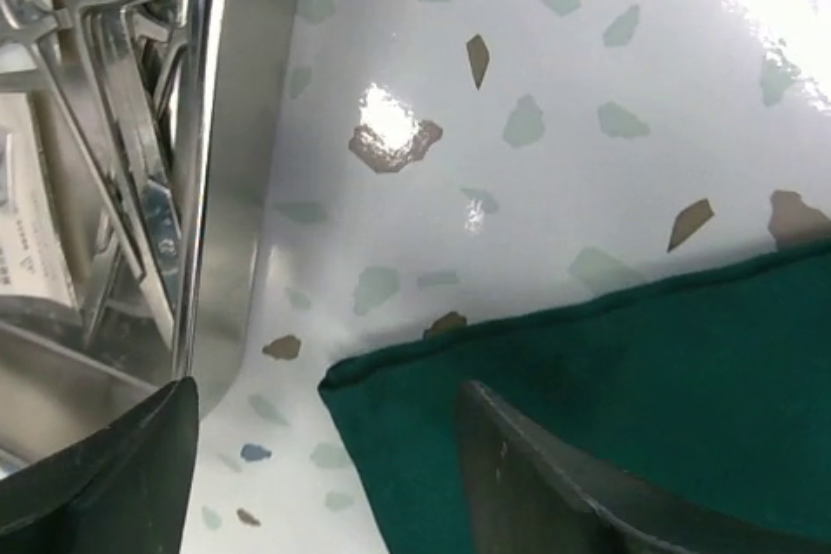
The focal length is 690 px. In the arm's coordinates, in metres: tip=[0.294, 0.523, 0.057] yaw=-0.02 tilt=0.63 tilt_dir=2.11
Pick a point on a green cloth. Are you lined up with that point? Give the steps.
Green cloth: at (722, 384)
Going straight down, the gripper lands at: (379, 335)
Offset right in the image ≈ 0.082 m
Offset up in the image ≈ 0.001 m
Image right, in the arm's axes = (cos(yaw), sin(yaw)) = (cos(-0.02), sin(-0.02)) = (1.000, -0.020)
Image up, in the arm's axes = (-sin(yaw), cos(yaw)) = (0.020, 1.000)
Move = offset right · image right + offset up · image up = 0.082 · (1.000, -0.020) + 0.001 · (0.020, 1.000) = (0.082, -0.001) m
Target = tip + move = (0.294, 0.523) + (0.082, -0.001) = (0.376, 0.522) m
Length of the move = √(0.082² + (-0.001)²) = 0.082 m
Lined up (within 0.02 m)? 0.082 ≥ 0.02, so no
